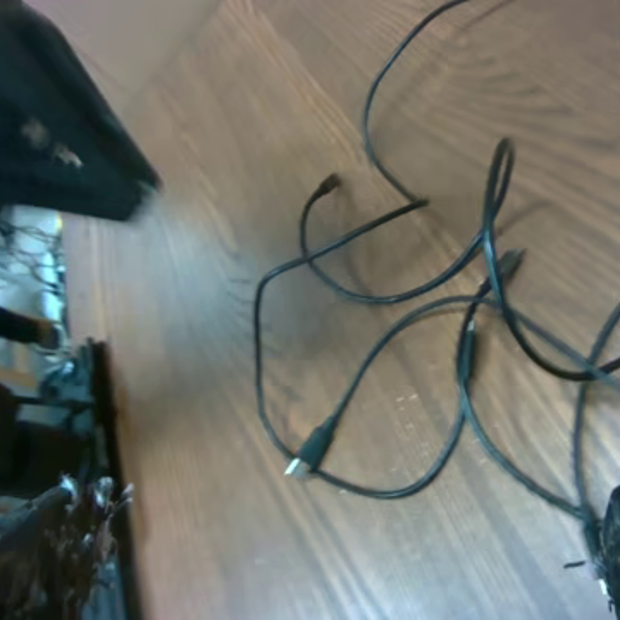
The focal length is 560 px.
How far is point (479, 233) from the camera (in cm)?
39.0
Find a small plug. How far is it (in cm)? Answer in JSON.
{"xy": [317, 445], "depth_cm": 40.2}
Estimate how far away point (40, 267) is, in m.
2.844
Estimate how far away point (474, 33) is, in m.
0.474
